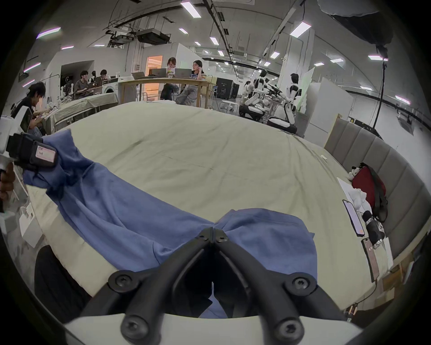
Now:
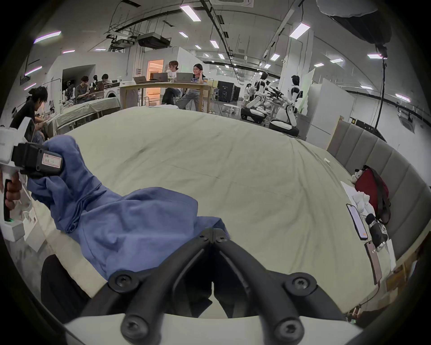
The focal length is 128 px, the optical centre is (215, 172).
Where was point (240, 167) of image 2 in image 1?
[235, 159]
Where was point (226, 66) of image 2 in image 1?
[226, 63]
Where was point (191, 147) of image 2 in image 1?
[187, 140]
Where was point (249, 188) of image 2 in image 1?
[244, 180]
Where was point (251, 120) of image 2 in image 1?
[249, 117]
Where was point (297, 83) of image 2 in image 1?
[296, 82]
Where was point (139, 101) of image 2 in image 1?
[137, 96]
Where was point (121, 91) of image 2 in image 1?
[119, 87]
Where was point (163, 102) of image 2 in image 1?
[161, 97]
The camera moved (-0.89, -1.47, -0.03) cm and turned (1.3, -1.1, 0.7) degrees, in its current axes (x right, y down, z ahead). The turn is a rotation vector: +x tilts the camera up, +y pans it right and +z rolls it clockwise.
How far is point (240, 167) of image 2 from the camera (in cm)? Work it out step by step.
Match in image 1: (235, 159)
Lens distortion: small
With the camera's turn undone = (235, 159) rotated by (-1.3, 1.1, -0.7) degrees = (237, 162)
Parallax in y = 162 − 167 = -5 px, too small to triangulate
Depth ≈ 38.0 cm
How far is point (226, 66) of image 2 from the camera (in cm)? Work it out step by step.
Match in image 1: (226, 63)
Lens distortion: too large to triangulate
Depth ≈ 635.0 cm
